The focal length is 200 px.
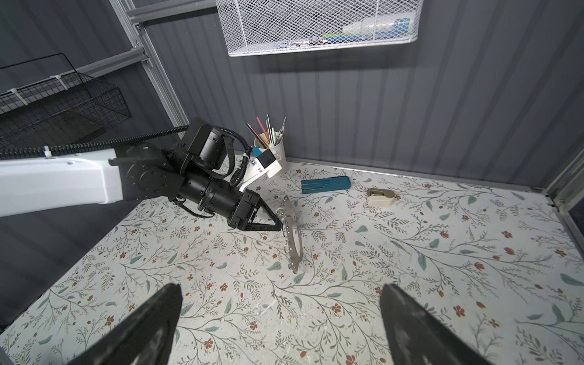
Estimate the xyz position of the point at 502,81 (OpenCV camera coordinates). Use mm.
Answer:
(460, -188, 425)

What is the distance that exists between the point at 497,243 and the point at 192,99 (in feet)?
3.221

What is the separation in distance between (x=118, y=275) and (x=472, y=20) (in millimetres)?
946

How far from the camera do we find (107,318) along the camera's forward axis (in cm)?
45.4

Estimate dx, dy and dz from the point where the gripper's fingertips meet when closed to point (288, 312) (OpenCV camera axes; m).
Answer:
(0.015, 0.198, 0.308)

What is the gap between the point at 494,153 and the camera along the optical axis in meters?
0.513

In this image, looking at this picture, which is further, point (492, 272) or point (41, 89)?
point (41, 89)

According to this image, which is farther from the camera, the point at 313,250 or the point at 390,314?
the point at 313,250

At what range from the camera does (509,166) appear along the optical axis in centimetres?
51.8

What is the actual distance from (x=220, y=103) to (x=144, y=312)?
30.45 inches

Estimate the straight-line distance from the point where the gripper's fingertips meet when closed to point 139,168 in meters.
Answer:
0.267

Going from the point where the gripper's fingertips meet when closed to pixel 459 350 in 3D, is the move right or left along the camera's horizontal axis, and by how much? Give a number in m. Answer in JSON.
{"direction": "right", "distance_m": 0.053}

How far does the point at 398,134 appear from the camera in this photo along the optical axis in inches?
22.69

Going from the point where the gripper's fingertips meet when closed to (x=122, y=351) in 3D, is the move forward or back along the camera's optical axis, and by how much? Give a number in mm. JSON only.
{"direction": "back", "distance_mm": 34}

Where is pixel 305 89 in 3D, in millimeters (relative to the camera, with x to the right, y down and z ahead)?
(71, -244, 602)

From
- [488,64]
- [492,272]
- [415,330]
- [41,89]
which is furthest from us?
[41,89]

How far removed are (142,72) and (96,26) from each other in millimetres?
152

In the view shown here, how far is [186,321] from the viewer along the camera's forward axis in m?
0.421

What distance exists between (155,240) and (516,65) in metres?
0.924

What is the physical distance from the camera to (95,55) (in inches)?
23.82

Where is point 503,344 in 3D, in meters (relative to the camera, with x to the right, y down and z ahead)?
(0.349, 0.244, 0.322)

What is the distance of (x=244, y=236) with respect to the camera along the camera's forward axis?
0.547 meters

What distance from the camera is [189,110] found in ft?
2.791

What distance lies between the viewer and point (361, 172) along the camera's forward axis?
2.101 feet

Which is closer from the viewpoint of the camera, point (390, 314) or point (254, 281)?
point (390, 314)

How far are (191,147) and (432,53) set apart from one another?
20.63 inches

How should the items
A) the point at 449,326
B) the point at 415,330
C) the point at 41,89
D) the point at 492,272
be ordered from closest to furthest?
the point at 415,330, the point at 449,326, the point at 492,272, the point at 41,89
